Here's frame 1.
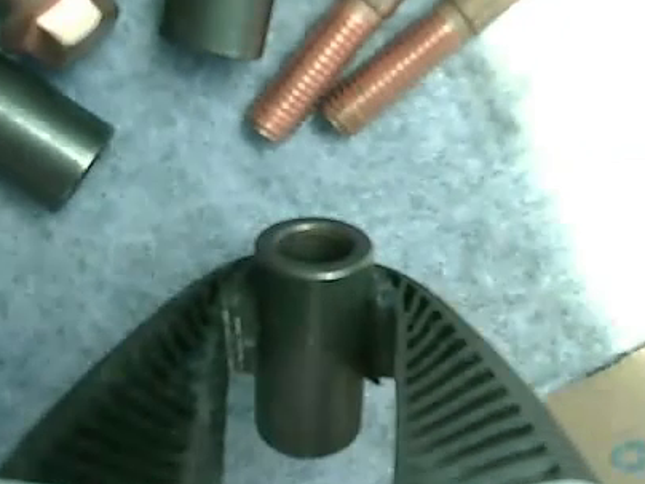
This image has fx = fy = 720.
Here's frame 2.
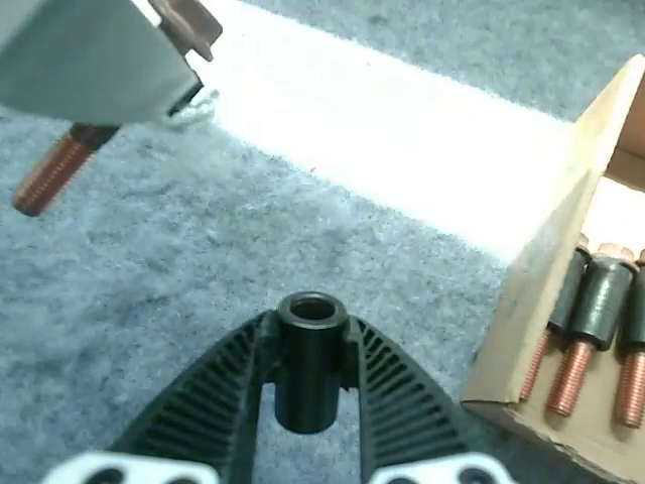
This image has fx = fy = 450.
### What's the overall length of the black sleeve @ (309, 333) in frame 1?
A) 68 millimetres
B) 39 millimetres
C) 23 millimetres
B

